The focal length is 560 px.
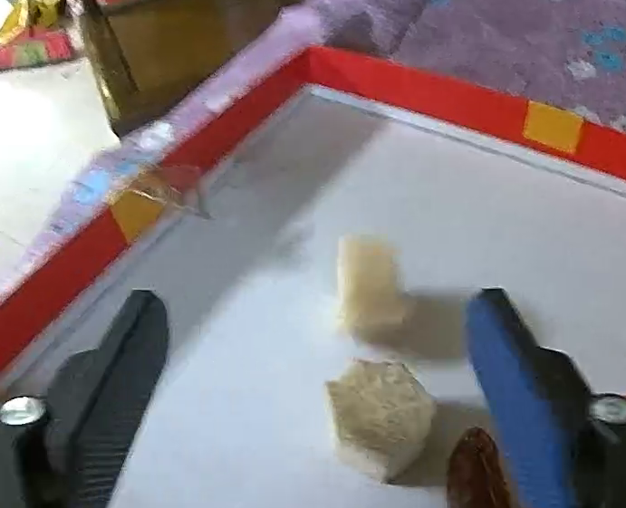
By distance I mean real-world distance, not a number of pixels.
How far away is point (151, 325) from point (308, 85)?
18.6cm

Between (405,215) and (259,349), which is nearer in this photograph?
(259,349)

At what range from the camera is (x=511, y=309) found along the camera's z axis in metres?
0.11

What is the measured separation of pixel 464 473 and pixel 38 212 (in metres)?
1.35

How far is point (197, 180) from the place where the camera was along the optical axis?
0.711 feet

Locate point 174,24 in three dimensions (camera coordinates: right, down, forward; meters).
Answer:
(-0.235, -0.376, 0.858)

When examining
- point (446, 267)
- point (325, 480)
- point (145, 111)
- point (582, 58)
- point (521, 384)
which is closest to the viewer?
point (521, 384)

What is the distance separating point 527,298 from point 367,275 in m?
0.06

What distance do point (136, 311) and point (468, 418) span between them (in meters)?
0.10

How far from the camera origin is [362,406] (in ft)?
0.46

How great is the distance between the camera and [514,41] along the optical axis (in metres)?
0.31

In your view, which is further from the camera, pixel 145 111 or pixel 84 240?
pixel 145 111

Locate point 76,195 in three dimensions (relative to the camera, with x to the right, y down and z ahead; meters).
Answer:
(-0.103, -0.023, 0.229)

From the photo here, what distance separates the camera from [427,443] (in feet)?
0.51

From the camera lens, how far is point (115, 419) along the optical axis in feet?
0.29

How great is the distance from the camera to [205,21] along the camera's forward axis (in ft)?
2.81

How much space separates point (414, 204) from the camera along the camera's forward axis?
0.717 ft

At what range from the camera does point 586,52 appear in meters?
0.30

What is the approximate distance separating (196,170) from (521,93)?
17.7cm

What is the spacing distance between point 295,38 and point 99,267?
0.18 meters

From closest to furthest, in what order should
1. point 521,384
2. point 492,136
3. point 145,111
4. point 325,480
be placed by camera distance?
point 521,384 → point 325,480 → point 492,136 → point 145,111

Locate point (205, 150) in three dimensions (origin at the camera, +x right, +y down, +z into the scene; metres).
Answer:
(-0.043, -0.041, 0.218)

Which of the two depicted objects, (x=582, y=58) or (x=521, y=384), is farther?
(x=582, y=58)
